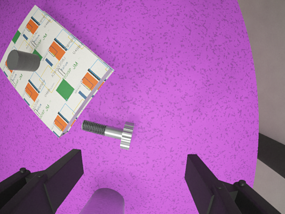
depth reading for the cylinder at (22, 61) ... 15.2 cm.
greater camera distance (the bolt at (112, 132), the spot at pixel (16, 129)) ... The spot at pixel (16, 129).
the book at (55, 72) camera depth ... 19.1 cm.
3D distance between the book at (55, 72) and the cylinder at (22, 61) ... 5.1 cm.
